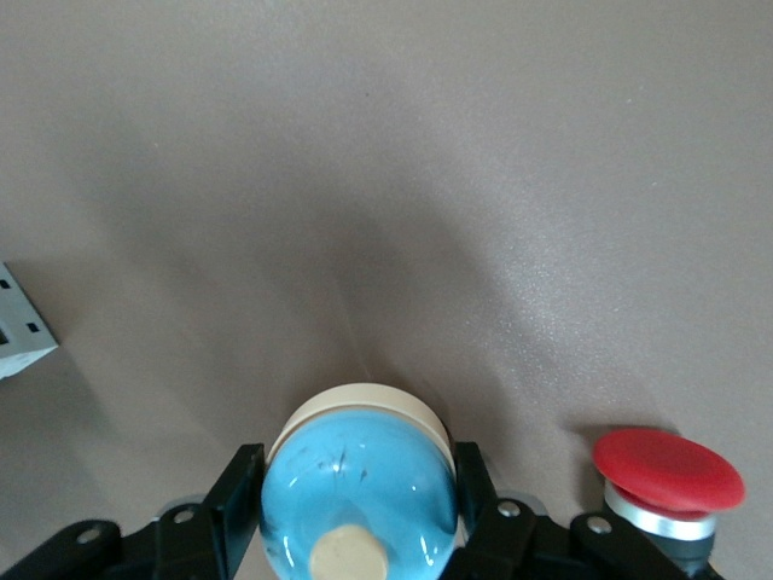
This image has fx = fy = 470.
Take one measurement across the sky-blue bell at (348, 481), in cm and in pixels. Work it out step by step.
True span ≈ 5.4 cm
Opposite edges: (263, 481), (455, 481)
Span in pixels = 455 - 263 = 192 px
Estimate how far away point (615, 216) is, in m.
0.146
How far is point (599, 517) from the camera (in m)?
0.104
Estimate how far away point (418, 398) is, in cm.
15.5
